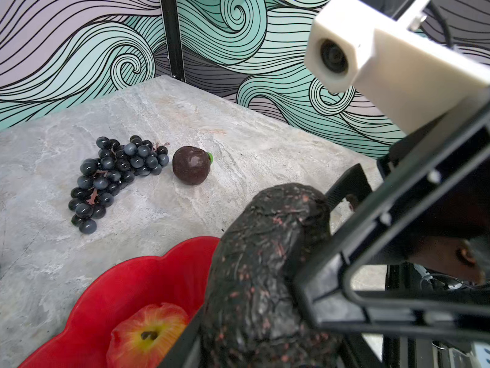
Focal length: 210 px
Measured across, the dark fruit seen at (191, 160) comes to fifty-nine millimetres.
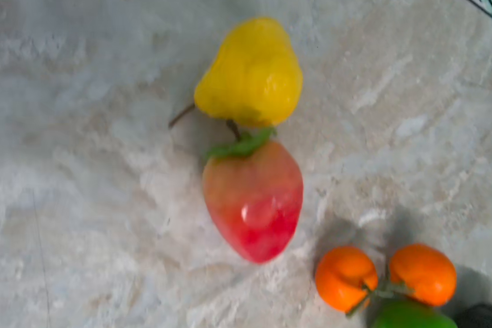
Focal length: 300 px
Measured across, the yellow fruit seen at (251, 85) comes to fifty-one millimetres.
